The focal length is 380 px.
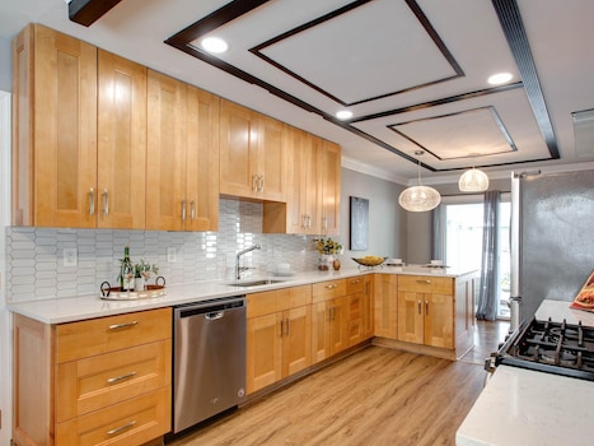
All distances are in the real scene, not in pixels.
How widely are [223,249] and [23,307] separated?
1580mm

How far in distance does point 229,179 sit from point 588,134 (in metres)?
2.30

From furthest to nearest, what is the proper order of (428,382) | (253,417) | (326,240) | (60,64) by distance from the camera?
1. (326,240)
2. (428,382)
3. (253,417)
4. (60,64)

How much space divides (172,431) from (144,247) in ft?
4.12

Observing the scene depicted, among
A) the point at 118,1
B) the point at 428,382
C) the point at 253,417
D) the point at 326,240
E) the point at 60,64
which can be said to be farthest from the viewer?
the point at 326,240

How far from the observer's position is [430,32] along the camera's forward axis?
208cm

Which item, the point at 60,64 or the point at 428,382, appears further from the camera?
the point at 428,382

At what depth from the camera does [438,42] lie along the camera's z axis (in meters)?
2.18

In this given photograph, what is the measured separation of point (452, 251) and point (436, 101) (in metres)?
3.91

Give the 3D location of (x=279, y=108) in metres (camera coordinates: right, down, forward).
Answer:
(-0.15, -0.96, 3.27)

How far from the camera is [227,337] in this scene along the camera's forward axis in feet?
8.45

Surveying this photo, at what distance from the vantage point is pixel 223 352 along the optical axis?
2550mm

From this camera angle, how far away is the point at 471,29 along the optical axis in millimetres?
2054

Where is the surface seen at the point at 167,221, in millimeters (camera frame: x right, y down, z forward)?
(-875, -10, 2583)

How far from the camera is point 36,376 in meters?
1.94

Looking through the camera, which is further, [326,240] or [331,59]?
[326,240]

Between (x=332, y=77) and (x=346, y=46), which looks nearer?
(x=346, y=46)

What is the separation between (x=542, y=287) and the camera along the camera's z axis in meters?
2.38

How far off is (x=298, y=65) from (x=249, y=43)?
39 centimetres

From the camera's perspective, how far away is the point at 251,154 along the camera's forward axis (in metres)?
3.25

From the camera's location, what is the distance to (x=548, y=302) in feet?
7.21

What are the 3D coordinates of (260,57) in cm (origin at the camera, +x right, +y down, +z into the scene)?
(-23, -102, 241)

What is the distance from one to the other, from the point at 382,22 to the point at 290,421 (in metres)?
2.52
